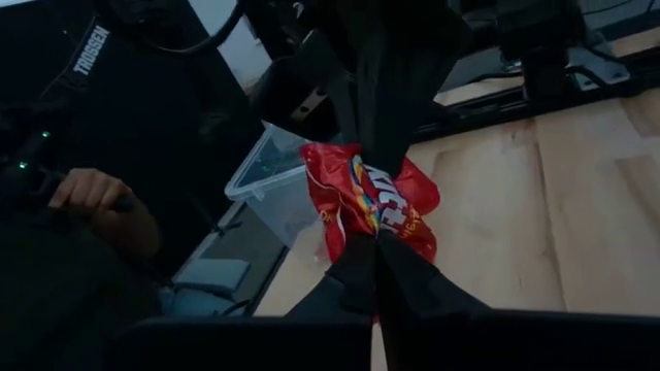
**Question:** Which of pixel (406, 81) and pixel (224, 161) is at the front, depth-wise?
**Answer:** pixel (406, 81)

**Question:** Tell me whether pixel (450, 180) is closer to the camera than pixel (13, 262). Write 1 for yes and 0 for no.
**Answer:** 1

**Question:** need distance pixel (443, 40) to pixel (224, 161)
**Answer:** 282.9 centimetres

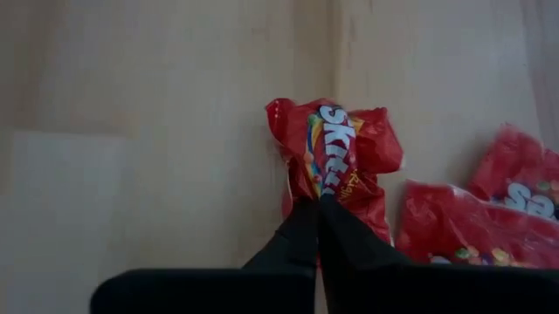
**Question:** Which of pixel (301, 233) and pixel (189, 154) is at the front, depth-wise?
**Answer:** pixel (301, 233)

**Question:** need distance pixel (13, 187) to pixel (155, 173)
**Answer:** 5.1 centimetres

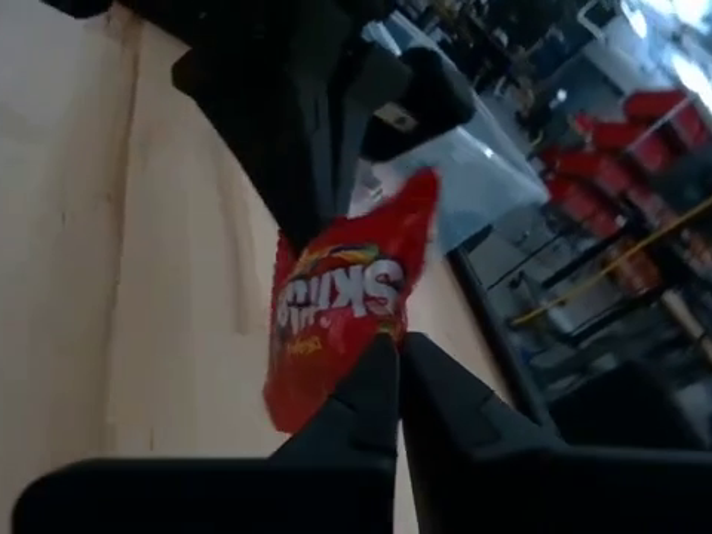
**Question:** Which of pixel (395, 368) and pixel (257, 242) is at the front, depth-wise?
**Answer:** pixel (395, 368)

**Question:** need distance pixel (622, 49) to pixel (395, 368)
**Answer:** 539.1 centimetres

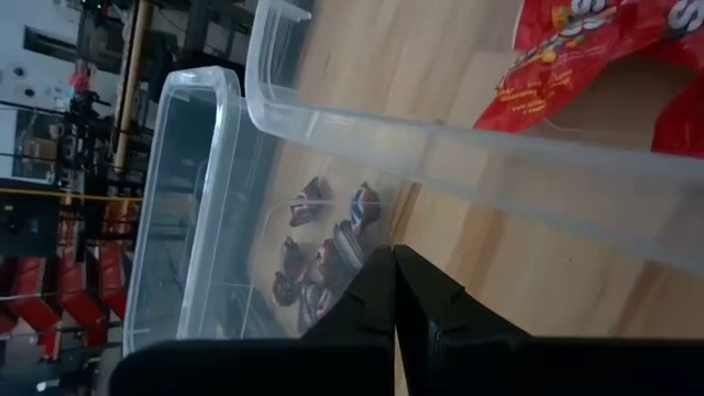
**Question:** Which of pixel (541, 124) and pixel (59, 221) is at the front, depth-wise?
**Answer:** pixel (541, 124)

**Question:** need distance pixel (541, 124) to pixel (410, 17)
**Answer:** 15.2 centimetres

